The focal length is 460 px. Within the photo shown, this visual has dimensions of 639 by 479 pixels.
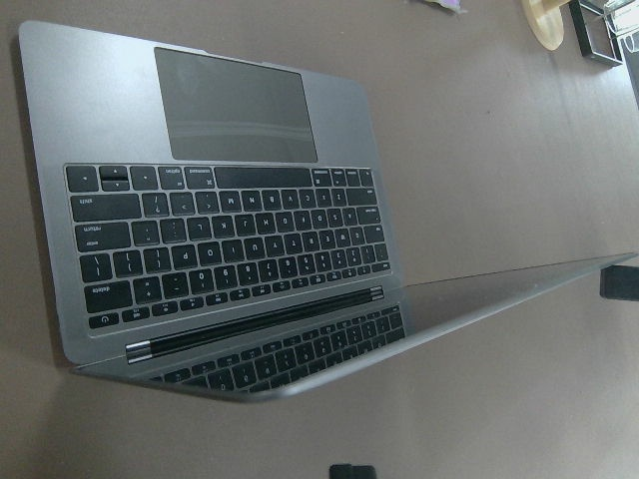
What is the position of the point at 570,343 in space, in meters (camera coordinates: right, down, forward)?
(0.373, 0.151, 0.691)

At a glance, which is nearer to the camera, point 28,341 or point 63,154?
point 28,341

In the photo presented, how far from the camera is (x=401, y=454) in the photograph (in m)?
0.429

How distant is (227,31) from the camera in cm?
38.9

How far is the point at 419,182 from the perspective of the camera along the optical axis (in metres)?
0.524

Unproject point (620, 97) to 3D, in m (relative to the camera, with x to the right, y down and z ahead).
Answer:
(0.707, -0.341, 1.087)

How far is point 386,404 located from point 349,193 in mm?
199

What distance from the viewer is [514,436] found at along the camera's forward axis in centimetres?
55.2

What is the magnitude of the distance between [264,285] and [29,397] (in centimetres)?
16.3

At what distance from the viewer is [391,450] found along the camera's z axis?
0.422 m

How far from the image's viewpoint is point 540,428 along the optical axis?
593mm

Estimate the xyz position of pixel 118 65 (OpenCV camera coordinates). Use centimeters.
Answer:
(-13.7, -12.0, 31.5)

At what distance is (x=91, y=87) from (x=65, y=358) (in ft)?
0.563

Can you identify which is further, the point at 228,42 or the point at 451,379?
the point at 451,379

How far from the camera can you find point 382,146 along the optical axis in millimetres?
492

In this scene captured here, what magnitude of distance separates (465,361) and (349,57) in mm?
353

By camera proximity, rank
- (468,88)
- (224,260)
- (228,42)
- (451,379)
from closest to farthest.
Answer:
(224,260), (228,42), (451,379), (468,88)

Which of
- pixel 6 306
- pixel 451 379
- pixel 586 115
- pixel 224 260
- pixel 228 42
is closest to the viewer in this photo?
pixel 6 306

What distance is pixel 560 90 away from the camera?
0.851 meters

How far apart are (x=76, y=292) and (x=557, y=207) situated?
2.343 ft

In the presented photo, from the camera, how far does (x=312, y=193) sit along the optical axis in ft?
1.326

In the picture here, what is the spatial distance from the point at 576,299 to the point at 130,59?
2.325ft

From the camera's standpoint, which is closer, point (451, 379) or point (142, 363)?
point (142, 363)
